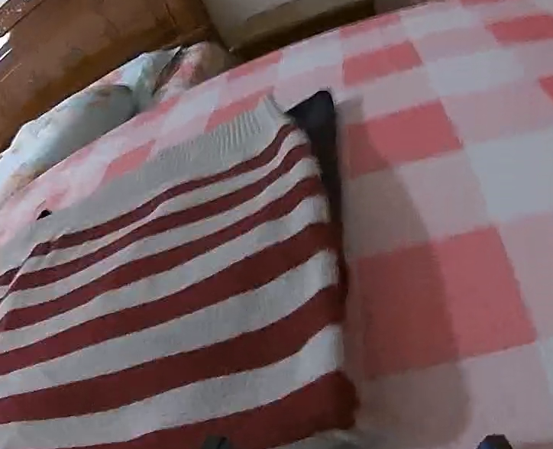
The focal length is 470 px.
what's the gap in depth from pixel (526, 402) to pixel (538, 234)
Tell me briefly. Just about 4.2 centimetres.
Estimate, in the real 3D scene, the distance from pixel (32, 11) to the headboard located at (59, 43). Tell me briefly. Best guess: 20.6 centimetres.
Could you estimate how far the striped sweater located at (135, 310) is from the camera? Tell me briefly. About 20.3 centimetres.
between pixel (37, 73) and pixel (285, 430) which is further from camera
Tell me briefly. My answer is pixel (37, 73).
